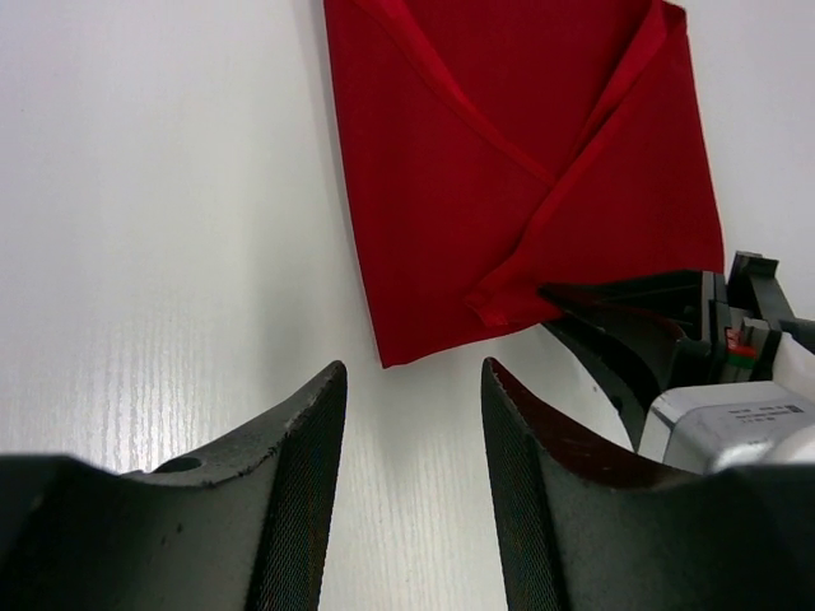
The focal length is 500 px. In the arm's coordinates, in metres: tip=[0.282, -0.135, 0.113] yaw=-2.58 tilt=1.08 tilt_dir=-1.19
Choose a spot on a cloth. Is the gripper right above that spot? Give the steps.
Cloth: pixel (522, 143)
Where the gripper would land: (345, 379)
Gap right in the picture ≈ 0.100 m
Gap up in the picture ≈ 0.137 m
Picture right, in the arm's axes = (cos(yaw), sin(yaw)) = (cos(-2.58), sin(-2.58)) = (-0.846, -0.533)
Picture up, in the arm's axes = (-sin(yaw), cos(yaw)) = (0.533, -0.846)
Move = gap right × picture right + gap up × picture up = 0.100 × (-0.846, -0.533) + 0.137 × (0.533, -0.846) = (-0.012, -0.169) m
New position = tip + move = (0.282, -0.135) + (-0.012, -0.169) = (0.270, -0.304) m
Length of the move = √((-0.012)² + (-0.169)²) = 0.169 m
Lined up (within 0.02 m)? 0.169 ≥ 0.02, so no
